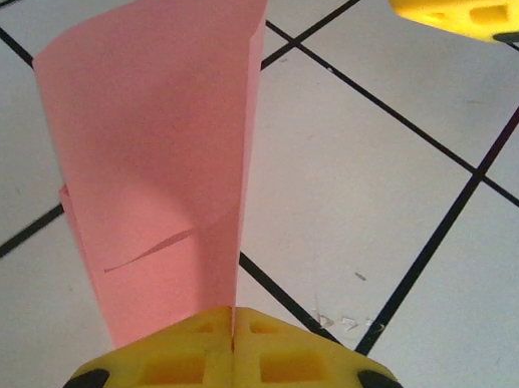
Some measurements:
> Estimate how far the pink paper at pixel (149, 85) sits to the left or right of the gripper tips. A rough figure will do.
My estimate is 0.03 metres left.
> Given the gripper's current pointing direction, how far ahead of the fingertips is the pink paper at pixel (149, 85)? A rough figure will do.
Approximately 0.09 metres.
